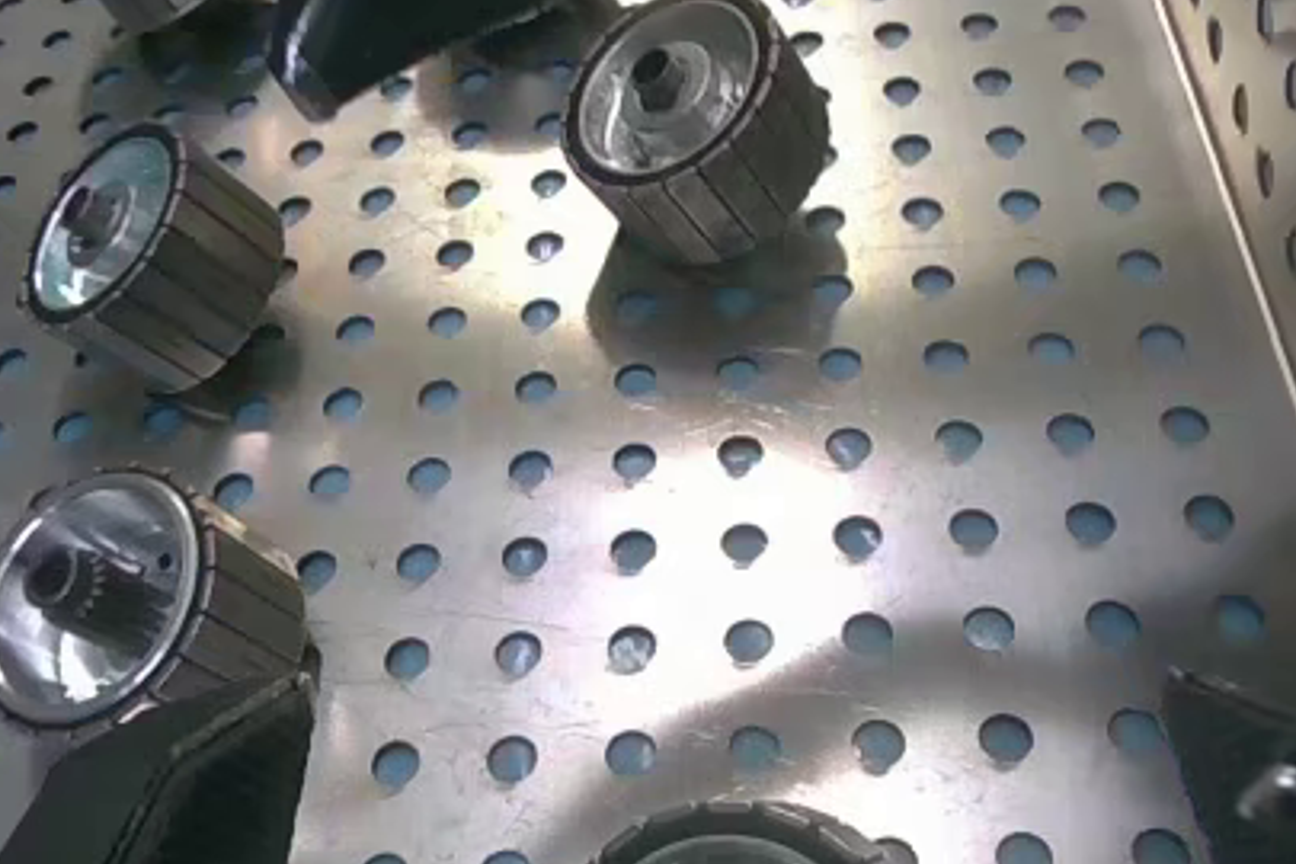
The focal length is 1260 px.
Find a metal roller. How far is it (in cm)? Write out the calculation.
Location: (702, 132)
Opposite edges: (615, 29), (789, 217)
Size in pixels = sqrt((789 - 615)^2 + (217 - 29)^2) = 256 px
Physical size: about 3.9 cm
Distance = focal length * physical size / size in pixels = 1260 * 3.9 / 256 = 19.2 cm
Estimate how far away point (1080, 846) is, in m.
0.143
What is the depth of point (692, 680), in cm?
16.1
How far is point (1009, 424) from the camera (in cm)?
17.4
